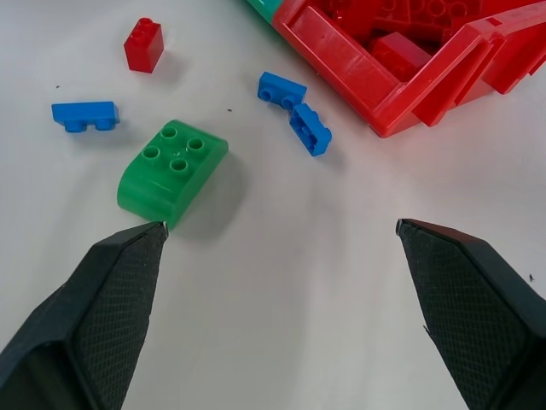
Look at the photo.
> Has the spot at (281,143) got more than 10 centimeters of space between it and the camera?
Yes.
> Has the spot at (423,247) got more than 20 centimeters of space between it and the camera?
No.
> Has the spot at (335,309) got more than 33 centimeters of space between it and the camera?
No.
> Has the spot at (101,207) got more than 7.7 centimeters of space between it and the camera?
Yes.
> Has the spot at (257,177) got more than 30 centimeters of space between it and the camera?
No.
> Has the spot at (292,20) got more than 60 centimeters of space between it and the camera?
No.
